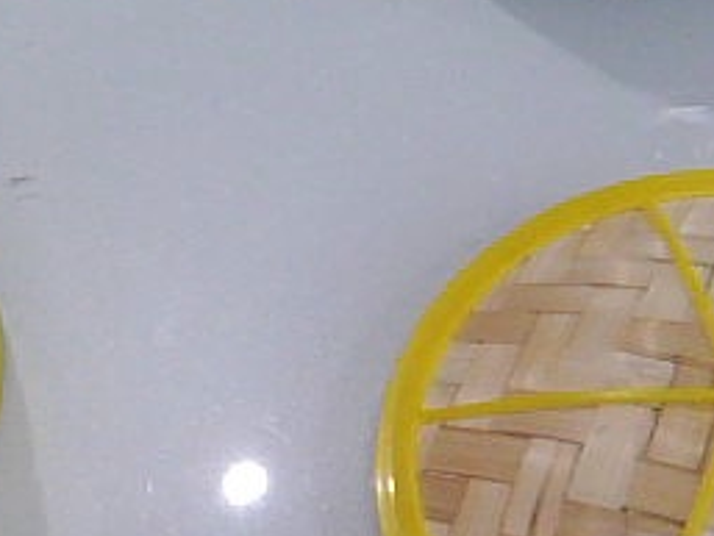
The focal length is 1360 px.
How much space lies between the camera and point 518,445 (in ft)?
1.319

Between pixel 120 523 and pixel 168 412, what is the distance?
1.67 inches

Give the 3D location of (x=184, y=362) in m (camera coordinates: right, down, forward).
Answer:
(-0.059, 0.033, 0.474)

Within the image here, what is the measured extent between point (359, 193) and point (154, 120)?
96 mm

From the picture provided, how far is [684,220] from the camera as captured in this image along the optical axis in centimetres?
45.1

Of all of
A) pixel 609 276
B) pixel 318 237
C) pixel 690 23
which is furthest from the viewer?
pixel 690 23

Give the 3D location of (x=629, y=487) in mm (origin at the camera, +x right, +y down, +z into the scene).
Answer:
(77, 62, 382)

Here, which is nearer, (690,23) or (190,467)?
(190,467)

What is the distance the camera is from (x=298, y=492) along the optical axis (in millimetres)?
435

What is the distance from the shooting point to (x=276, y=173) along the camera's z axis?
52.5cm

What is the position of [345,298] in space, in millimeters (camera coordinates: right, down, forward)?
(-4, 11, 482)

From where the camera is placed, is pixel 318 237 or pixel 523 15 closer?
pixel 318 237

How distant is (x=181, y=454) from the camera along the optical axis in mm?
450

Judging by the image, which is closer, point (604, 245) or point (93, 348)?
point (604, 245)

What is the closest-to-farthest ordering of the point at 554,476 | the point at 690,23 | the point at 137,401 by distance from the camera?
the point at 554,476 < the point at 137,401 < the point at 690,23

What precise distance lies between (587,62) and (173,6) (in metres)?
0.182

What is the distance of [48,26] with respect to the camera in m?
0.598

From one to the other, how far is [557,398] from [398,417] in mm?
51

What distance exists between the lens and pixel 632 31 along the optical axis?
21.50 inches

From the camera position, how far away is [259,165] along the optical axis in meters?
0.528

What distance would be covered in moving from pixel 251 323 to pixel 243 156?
8.2 cm

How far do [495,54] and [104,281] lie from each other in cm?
18.0

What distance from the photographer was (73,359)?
18.94 inches
